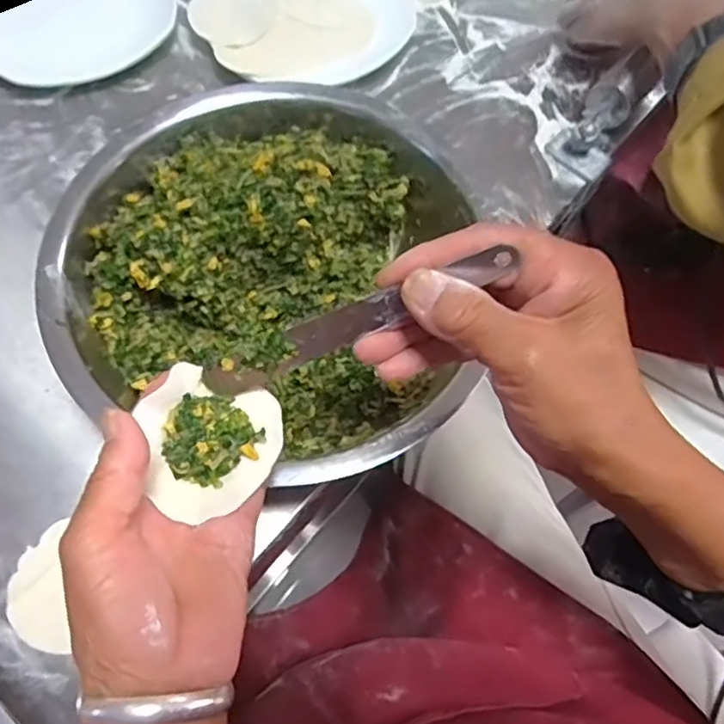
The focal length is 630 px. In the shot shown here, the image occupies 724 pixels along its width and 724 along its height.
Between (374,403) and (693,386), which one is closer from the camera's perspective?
(374,403)

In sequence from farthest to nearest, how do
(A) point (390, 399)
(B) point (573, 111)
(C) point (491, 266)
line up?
1. (B) point (573, 111)
2. (A) point (390, 399)
3. (C) point (491, 266)

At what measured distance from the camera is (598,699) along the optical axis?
1.276ft

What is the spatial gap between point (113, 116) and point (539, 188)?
0.369m

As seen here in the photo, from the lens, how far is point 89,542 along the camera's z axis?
0.748 ft

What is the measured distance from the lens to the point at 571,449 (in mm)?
249

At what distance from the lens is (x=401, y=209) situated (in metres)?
0.471

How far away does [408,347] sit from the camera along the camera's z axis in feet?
0.954

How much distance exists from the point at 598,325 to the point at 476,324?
0.151 ft

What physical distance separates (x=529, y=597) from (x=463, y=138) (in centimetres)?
37.6

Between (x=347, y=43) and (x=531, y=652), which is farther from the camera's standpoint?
(x=347, y=43)

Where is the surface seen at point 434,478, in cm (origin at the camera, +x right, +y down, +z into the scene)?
(6.2, 10.1, 54.3)

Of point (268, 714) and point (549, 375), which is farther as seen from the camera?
point (268, 714)

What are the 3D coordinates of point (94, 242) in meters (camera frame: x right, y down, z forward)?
(-0.179, -0.079, 0.416)

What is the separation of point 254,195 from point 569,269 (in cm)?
22.2

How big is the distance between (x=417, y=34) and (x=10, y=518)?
1.749 feet

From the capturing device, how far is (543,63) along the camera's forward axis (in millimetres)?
604

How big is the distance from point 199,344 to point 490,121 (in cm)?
32.3

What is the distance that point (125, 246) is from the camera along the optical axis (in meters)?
0.401

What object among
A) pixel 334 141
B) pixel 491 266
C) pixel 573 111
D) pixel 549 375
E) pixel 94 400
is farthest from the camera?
pixel 573 111

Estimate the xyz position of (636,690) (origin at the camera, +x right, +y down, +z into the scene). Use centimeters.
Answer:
(18.1, 21.7, 41.3)

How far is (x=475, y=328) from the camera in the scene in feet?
0.823

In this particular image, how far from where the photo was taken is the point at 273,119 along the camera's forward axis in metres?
0.478
